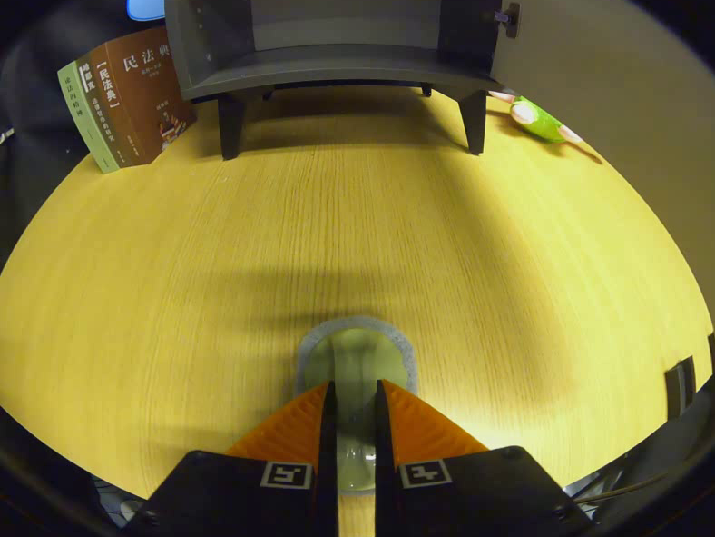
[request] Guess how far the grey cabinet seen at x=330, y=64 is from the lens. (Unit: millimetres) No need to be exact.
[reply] 114 mm
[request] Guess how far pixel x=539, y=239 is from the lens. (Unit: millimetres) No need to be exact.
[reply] 126 mm
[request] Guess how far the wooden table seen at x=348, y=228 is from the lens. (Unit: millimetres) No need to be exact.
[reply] 127 mm
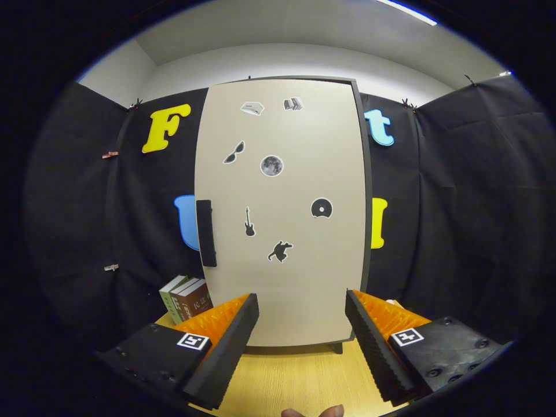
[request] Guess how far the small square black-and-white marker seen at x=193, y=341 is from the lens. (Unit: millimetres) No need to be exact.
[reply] 58 mm
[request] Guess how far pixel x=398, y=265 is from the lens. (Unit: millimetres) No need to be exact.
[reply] 379 mm
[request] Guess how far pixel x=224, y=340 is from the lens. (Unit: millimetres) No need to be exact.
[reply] 70 mm
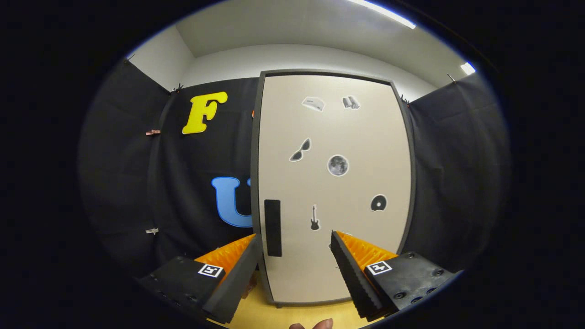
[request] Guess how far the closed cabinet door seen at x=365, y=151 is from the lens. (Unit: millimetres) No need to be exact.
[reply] 291 mm
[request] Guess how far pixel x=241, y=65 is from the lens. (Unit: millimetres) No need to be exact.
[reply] 874 mm
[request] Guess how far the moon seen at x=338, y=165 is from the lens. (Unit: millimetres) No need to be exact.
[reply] 292 mm
